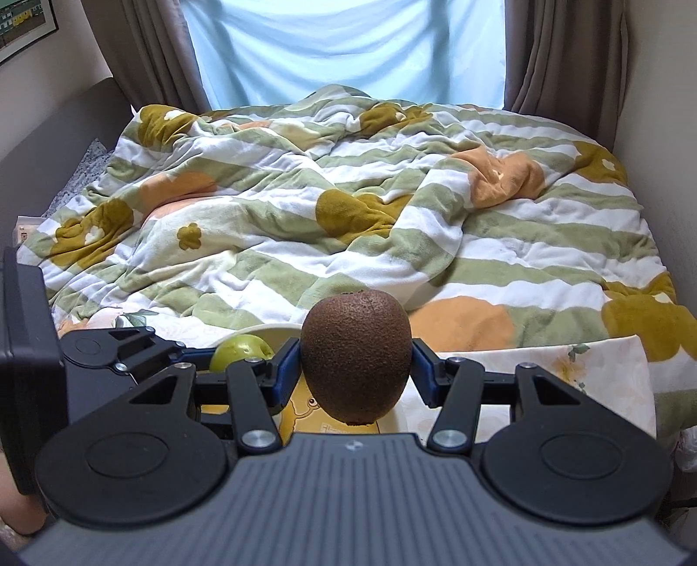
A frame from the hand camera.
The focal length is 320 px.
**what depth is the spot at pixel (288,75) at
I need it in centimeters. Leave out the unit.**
117.3

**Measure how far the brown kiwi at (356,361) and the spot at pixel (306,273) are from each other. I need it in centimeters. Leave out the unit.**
46.2

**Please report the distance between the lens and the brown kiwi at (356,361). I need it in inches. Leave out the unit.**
4.3

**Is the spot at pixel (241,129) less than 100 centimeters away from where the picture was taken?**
yes

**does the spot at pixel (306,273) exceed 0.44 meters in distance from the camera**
yes

